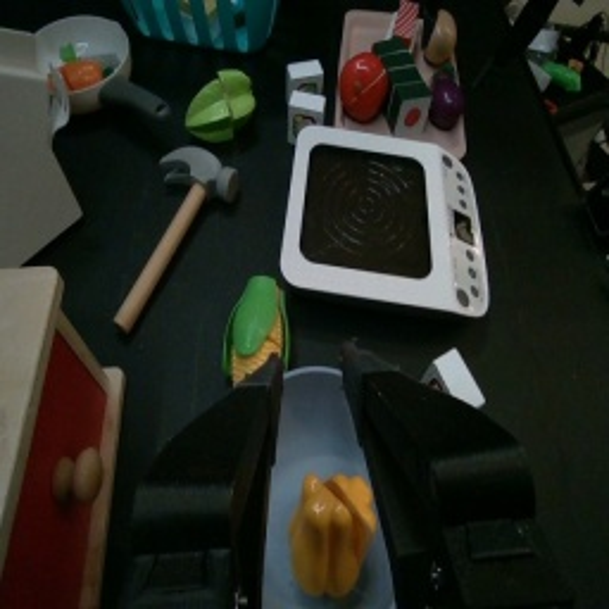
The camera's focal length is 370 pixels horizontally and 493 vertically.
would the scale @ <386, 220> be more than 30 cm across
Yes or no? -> No
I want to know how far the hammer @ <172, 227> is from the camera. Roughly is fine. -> That's 32 cm.
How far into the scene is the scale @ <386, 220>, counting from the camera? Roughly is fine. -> About 31 cm.
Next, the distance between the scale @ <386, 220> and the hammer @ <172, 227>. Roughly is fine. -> 18 cm
